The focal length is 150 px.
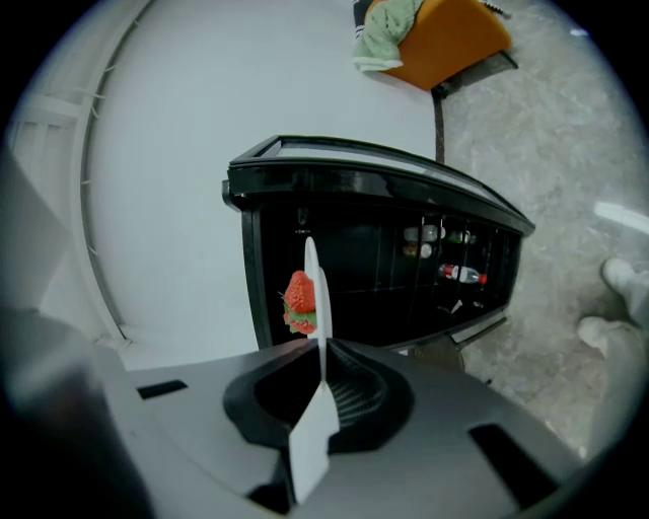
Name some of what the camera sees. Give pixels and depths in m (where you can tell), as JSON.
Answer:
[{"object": "plate", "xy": [319, 290]}, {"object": "strawberry", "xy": [298, 302], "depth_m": 0.120}]

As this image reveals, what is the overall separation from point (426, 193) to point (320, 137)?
1.290 ft

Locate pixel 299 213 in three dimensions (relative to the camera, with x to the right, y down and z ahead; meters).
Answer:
(-0.049, -0.086, 0.277)

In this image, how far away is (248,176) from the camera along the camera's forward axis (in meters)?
0.18

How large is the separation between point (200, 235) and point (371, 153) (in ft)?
2.88

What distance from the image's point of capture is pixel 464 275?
1.734 ft

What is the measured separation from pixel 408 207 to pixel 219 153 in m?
0.86

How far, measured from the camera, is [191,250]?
68.3 centimetres

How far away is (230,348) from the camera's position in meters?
0.90

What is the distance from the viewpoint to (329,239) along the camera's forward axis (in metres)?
0.56

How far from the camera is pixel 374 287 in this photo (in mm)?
637

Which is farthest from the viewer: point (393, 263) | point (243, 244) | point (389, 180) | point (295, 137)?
point (393, 263)

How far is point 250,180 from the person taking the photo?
0.18 metres

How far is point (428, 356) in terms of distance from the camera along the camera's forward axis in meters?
0.59

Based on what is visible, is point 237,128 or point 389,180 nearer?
point 389,180

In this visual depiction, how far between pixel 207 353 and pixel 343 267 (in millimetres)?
1209

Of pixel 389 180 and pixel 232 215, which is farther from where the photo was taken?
pixel 232 215

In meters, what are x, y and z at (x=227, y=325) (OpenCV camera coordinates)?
(-0.630, 0.426, 0.844)
